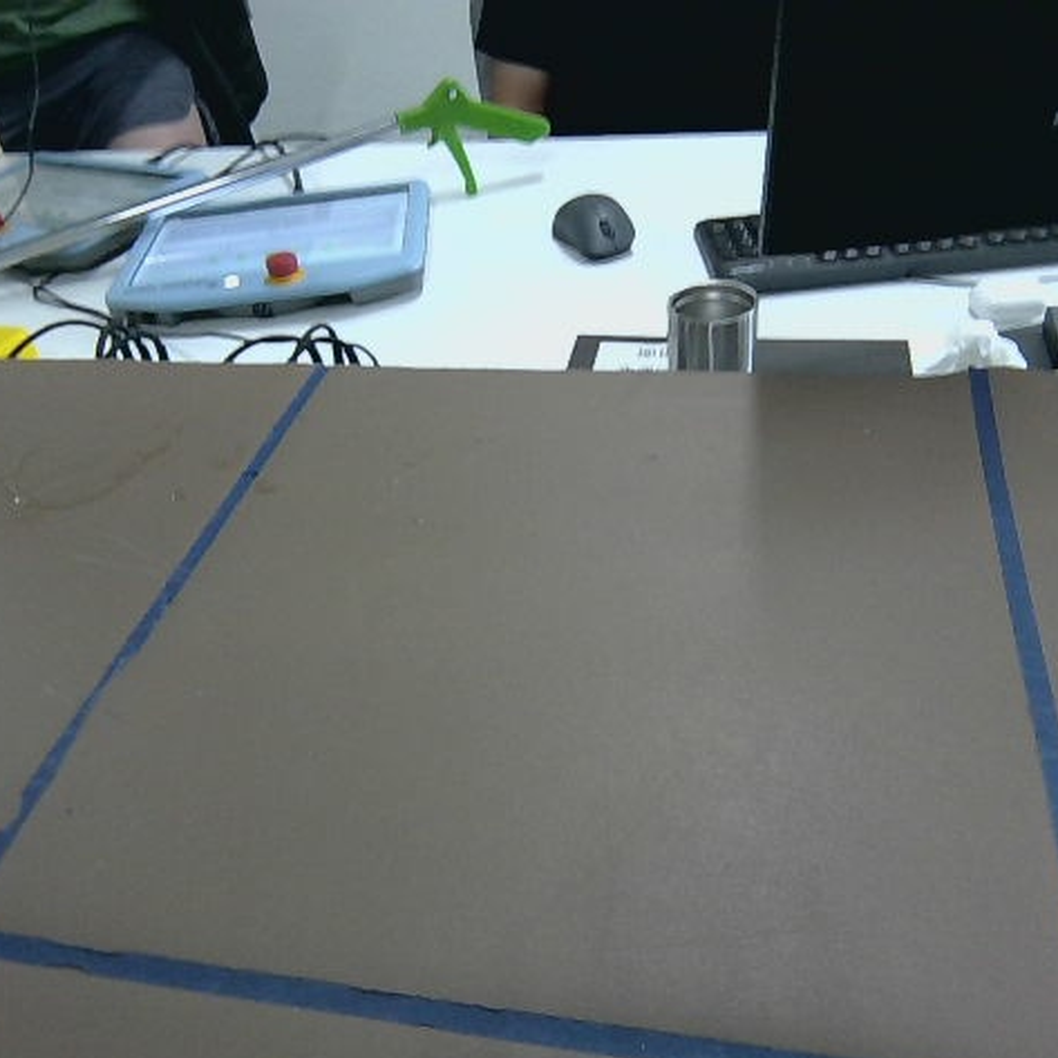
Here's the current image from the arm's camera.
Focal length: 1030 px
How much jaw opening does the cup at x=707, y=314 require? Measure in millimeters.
52 mm.
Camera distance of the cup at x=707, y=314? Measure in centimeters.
65.0 cm.
